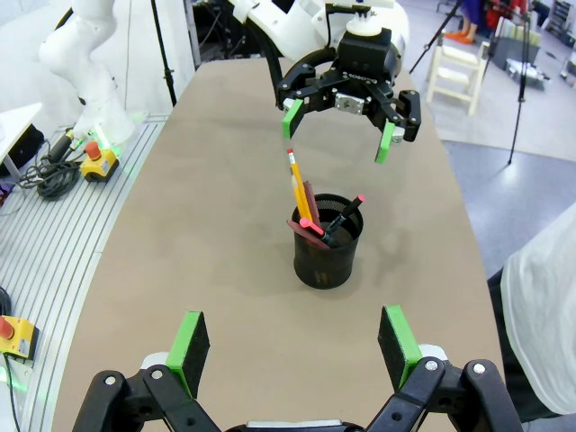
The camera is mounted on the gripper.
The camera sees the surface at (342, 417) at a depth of 12.9 inches.
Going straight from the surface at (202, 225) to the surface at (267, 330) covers 8.0 inches.
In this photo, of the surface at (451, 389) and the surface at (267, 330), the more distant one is the surface at (267, 330).
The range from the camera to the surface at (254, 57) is 110.6 inches.
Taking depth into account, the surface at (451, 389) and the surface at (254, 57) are 126.1 inches apart.
